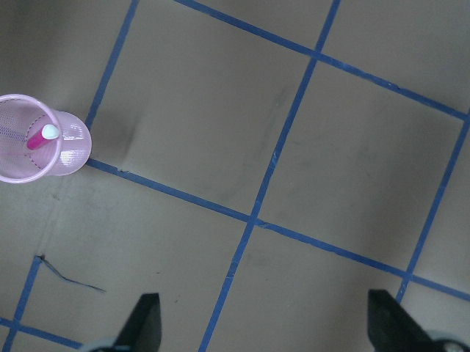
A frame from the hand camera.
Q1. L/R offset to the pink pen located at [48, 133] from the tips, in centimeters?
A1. Left by 19.5 cm.

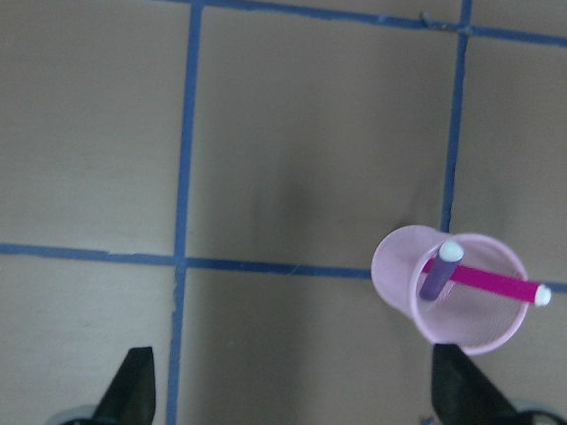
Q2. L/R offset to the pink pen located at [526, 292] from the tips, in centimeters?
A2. Right by 16.8 cm.

